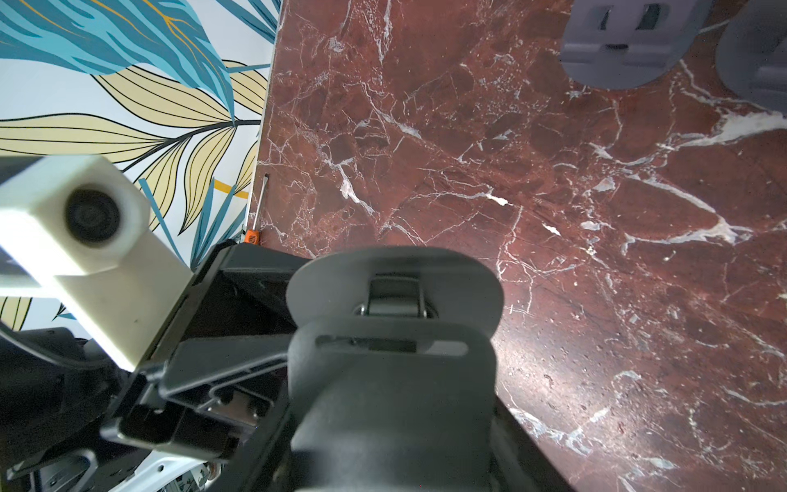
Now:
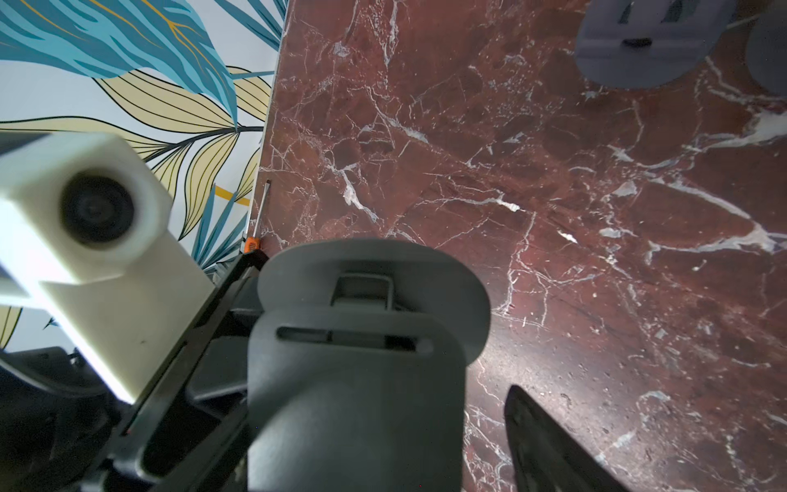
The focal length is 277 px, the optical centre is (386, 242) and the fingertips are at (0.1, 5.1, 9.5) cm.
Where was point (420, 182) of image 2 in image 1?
[414, 177]
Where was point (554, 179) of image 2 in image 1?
[540, 174]
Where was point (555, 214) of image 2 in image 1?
[540, 208]
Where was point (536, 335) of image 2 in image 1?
[522, 321]
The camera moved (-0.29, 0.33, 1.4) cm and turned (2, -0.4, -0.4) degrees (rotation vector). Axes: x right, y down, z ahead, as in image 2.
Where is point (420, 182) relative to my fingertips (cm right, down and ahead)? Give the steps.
Match in image 1: (414, 177)
Lens distortion: small
Without the rotation = (414, 177) rotated by (-2, 0.4, 0.4) degrees = (416, 187)
Disparity in y = 187 - 182 = 5 px, too small to triangulate
Depth by eye ≈ 30.9 cm
Right of the camera ≈ 3.8 cm
Down from the camera ≈ -6.2 cm
Offset = (right, down, depth) - fingertips = (3.8, -6.2, 30.9) - (0.1, 5.1, 9.5) = (3.7, -11.3, 21.4) cm
Between the fingers? no
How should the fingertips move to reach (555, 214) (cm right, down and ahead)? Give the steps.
Match in image 1: (540, 208)
Lens distortion: small
Without the rotation = (540, 208) rotated by (-2, 0.4, 0.4) degrees = (542, 219)
Disparity in x = 542 - 555 = -13 px
Pixels from centre = 542 - 386 = 156 px
Depth = (focal length * move right - pixels from centre * move ahead) / disparity = (277 * (-0.29) - 156 * 1.4) / (-13) = (-80.33 - 218.4) / (-13) = -298.73 / (-13) = 23.0 cm
Right of the camera ≈ 14.1 cm
Down from the camera ≈ -2.1 cm
Offset = (right, down, depth) - fingertips = (14.1, -2.1, 23.0) - (0.1, 5.1, 9.5) = (14.0, -7.2, 13.5) cm
Between the fingers? no
